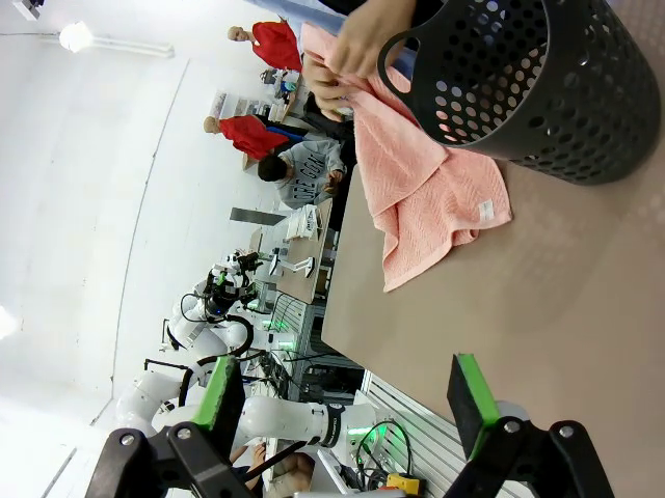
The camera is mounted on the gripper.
Input: What's the camera's distance to the small white tag at (x=485, y=211)?
Options: 56 cm | 27 cm
Output: 56 cm
Input: Check whether the distance from the camera to the spot at (x=396, y=470) is below 200 cm.
Options: Yes | No
Output: Yes
Input: between the spot at (x=40, y=263) and the spot at (x=618, y=302) which is further from camera
Options: the spot at (x=40, y=263) | the spot at (x=618, y=302)
Output: the spot at (x=40, y=263)
Input: Find the distance between the spot at (x=185, y=126) and the camera.
Options: 430 cm | 214 cm
Output: 430 cm
Input: At what distance from the camera does the spot at (x=164, y=112) appear?
Options: 419 cm | 260 cm
Output: 419 cm
Input: Find the real distance, not the image one, between the small white tag at (x=485, y=211) and the spot at (x=40, y=263).
Options: 238 cm | 499 cm
Output: 499 cm
